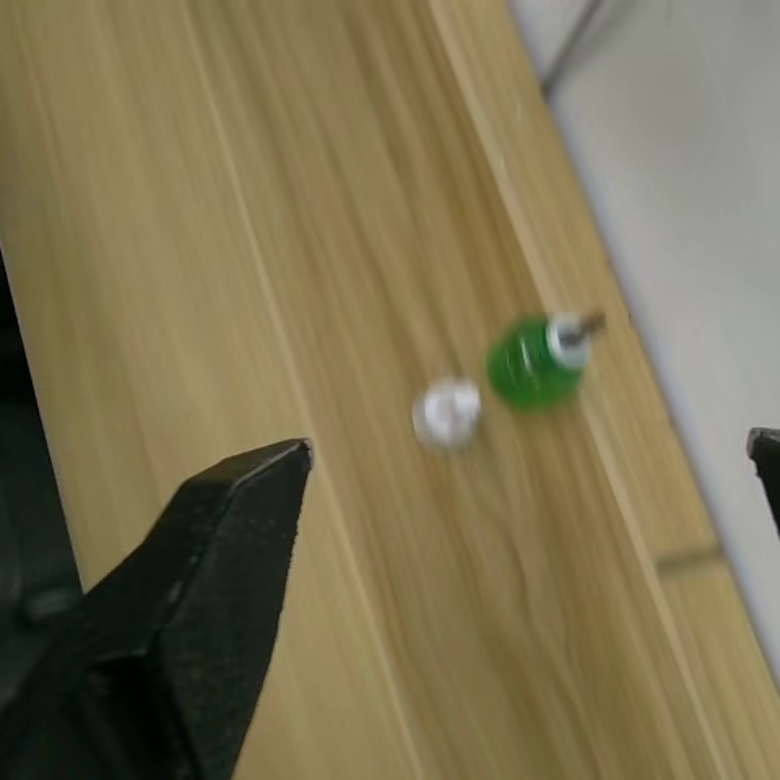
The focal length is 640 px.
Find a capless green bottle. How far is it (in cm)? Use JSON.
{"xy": [537, 364], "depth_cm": 29.8}
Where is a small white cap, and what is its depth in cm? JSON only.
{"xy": [446, 413], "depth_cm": 30.8}
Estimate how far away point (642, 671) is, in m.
0.315
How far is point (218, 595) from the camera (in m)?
0.068
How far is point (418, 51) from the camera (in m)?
0.363
